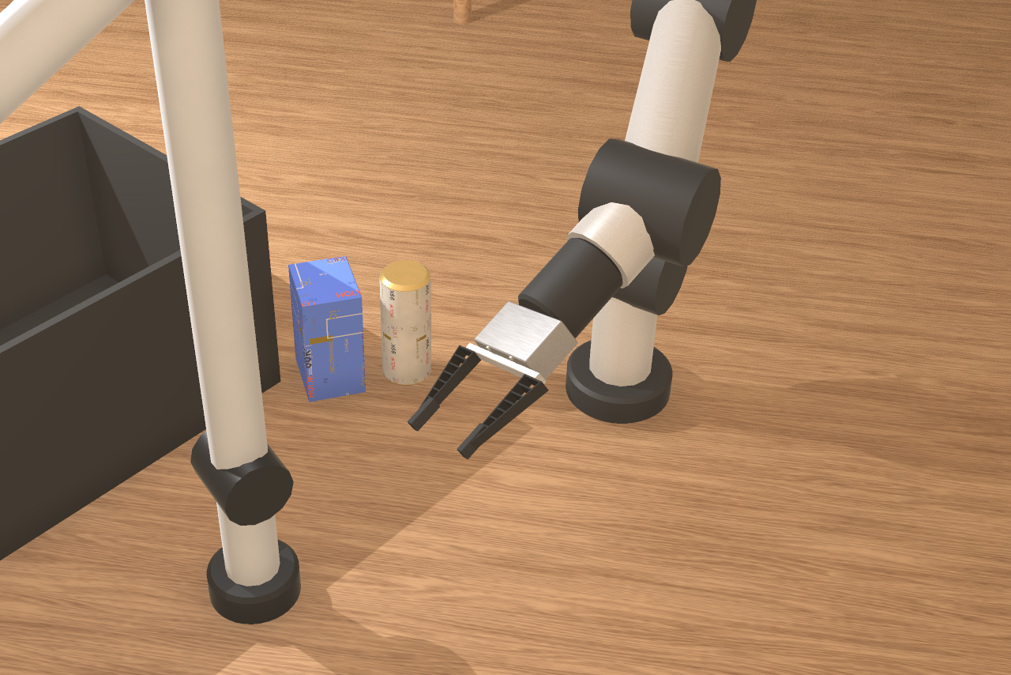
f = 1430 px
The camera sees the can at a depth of 1.49 m.
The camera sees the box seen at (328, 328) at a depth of 1.47 m.
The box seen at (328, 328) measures 0.07 m across.
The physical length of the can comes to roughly 0.14 m.
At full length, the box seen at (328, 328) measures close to 0.15 m.
